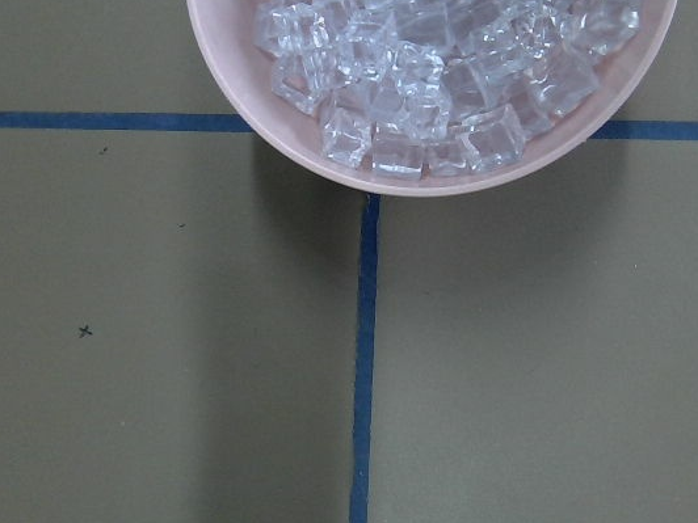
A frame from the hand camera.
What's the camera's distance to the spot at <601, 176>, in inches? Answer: Approx. 12.9 inches.
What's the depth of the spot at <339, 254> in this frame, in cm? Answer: Approx. 34.7 centimetres.
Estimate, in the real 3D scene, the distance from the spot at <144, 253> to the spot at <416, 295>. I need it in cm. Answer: Approx. 16.1 centimetres.
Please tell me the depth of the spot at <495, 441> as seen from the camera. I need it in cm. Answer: Approx. 33.6 centimetres.
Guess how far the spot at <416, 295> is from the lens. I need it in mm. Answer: Approx. 341 millimetres.
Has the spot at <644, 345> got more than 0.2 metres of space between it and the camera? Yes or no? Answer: Yes.
